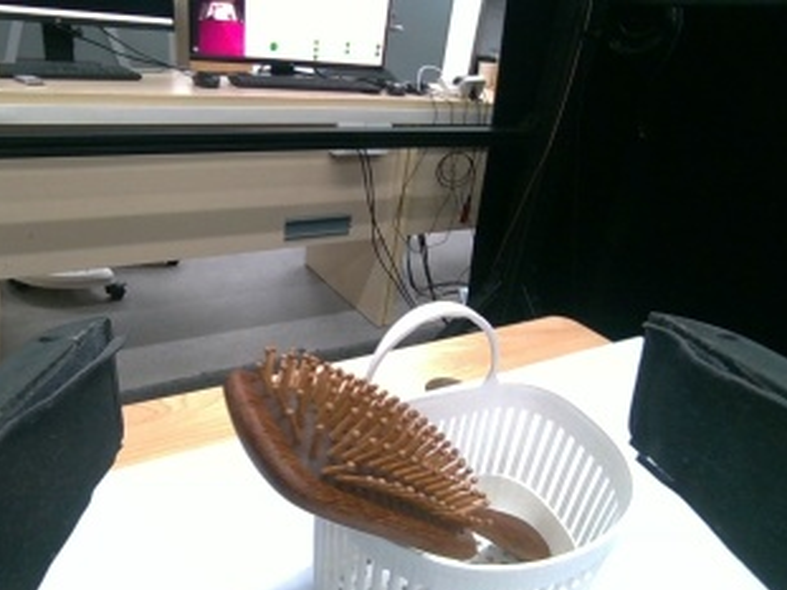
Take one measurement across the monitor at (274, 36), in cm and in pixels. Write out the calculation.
True size ≈ 59.8 cm
Endpoints: (191, 36), (385, 36)
Apparent size = 385 − 191 = 194 px
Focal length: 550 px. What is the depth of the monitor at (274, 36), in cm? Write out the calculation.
Depth = focal length × true size ÷ apparent size = 550 × 59.8 ÷ 194 = 169.5 cm
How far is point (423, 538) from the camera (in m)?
0.21
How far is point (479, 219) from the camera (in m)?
1.47
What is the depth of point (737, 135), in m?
1.16
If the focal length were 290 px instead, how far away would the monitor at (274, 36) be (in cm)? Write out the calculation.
Depth = focal length × true size ÷ apparent size = 290 × 59.8 ÷ 194 = 89.4 cm
